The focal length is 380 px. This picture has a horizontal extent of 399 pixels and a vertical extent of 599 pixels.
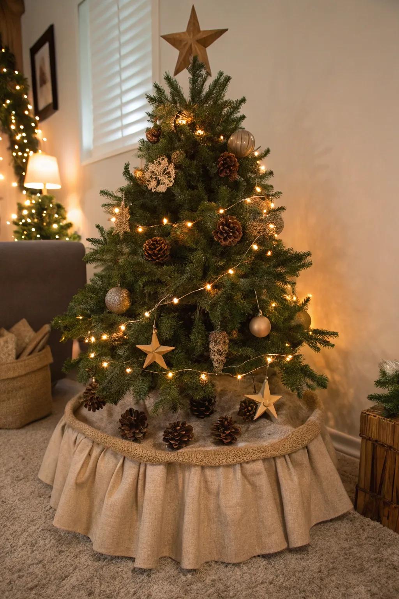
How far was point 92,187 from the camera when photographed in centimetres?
281

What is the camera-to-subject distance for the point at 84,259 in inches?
52.4

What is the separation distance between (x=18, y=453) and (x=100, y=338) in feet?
2.08

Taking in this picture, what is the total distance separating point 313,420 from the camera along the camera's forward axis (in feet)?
3.69

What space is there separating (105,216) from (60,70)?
1.40m

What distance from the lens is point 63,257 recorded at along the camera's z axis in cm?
205

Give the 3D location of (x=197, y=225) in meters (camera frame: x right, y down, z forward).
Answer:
(-0.01, -0.22, 1.15)

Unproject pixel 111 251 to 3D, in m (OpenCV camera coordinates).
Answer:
(-0.29, -0.16, 1.25)

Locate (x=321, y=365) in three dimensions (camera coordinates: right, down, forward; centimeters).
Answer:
(51, 28, 159)

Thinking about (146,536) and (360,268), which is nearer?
(146,536)

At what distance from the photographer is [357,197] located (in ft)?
4.58

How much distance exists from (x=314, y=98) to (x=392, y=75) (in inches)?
12.0

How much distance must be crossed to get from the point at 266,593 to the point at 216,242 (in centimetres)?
91

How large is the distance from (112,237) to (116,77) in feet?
6.13

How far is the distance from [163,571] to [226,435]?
0.36m

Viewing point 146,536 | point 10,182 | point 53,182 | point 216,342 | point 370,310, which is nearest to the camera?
point 146,536

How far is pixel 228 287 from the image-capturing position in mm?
1076

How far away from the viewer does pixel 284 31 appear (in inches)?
61.4

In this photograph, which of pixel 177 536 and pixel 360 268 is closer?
pixel 177 536

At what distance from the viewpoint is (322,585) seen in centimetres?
90

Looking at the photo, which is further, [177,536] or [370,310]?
[370,310]

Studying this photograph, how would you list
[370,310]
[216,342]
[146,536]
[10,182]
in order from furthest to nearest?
[10,182]
[370,310]
[216,342]
[146,536]

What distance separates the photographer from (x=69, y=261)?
6.81 feet
